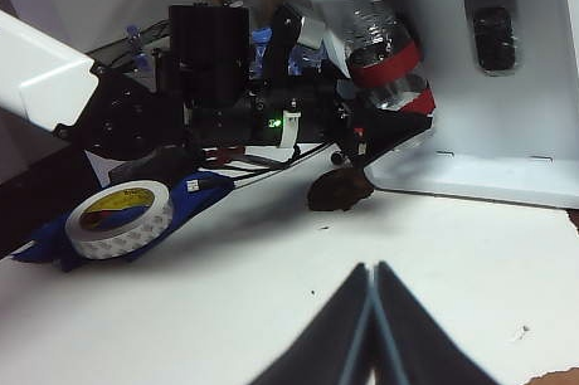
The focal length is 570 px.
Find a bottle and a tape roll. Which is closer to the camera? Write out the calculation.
Bottle: at (383, 55), depth ≈ 48.8 cm
Tape roll: at (97, 238), depth ≈ 63.6 cm
Comparison: 48.8 < 63.6
Answer: bottle
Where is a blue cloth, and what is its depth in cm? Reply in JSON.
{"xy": [49, 247], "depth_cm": 70.8}
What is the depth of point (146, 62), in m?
2.10
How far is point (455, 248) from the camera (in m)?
0.49
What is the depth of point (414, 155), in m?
0.62
